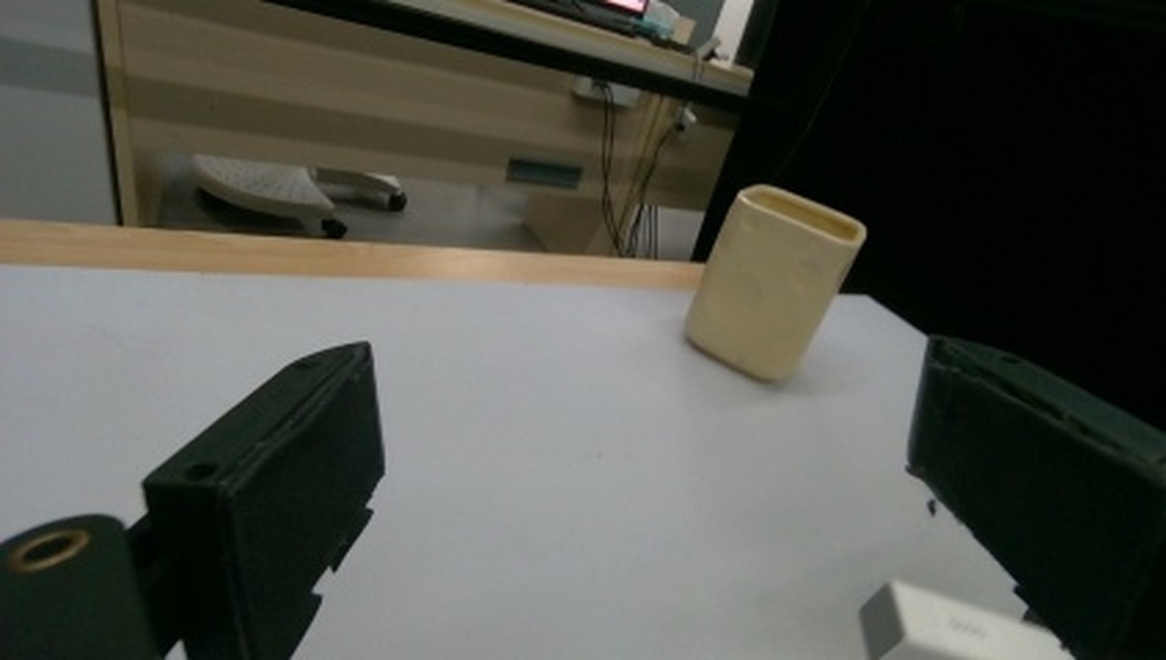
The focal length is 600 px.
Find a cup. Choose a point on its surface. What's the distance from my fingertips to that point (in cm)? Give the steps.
Where the fingertips would meet: at (634, 369), depth ≈ 11.4 cm
Cup: at (787, 246), depth ≈ 36.2 cm
Ahead = object depth - fingertip depth = 36.2 - 11.4 = 24.8 cm
Right of the fingertips ≈ 11.4 cm
Down from the fingertips ≈ -5.9 cm
Total distance = sqrt(ahead^2 + right^2 + down^2) = sqrt(24.8^2 + 11.4^2 + (-5.9)^2) = 27.9 cm
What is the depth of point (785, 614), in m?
0.245
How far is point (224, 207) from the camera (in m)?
1.704
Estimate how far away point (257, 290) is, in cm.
33.7
